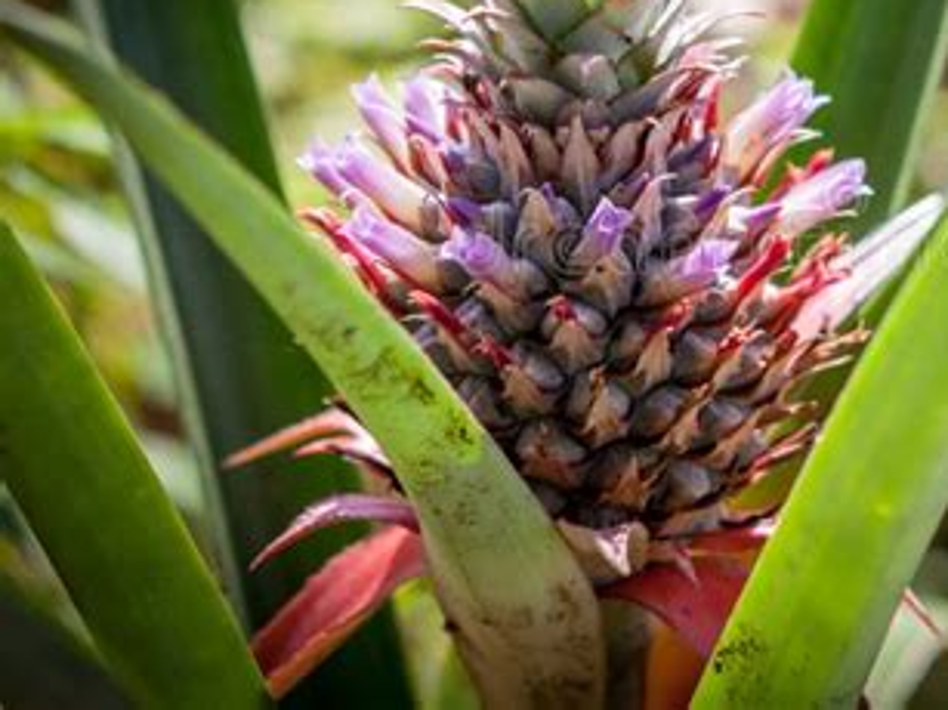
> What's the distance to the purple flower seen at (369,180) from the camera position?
0.406 meters.
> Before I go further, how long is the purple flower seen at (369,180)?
0.020 meters.
